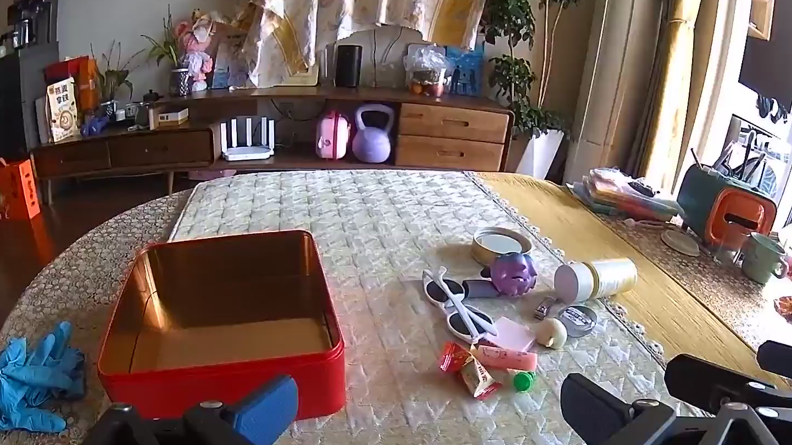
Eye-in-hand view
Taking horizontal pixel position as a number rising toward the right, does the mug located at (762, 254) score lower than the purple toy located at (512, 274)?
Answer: no
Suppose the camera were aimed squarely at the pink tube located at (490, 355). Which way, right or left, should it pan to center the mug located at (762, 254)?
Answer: right
